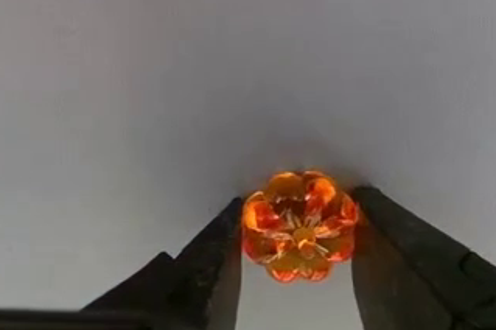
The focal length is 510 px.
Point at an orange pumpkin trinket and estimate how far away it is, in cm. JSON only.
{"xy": [299, 224], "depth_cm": 9.8}
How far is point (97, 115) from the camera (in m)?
0.096
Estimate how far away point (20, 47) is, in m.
0.092
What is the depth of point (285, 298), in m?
0.109
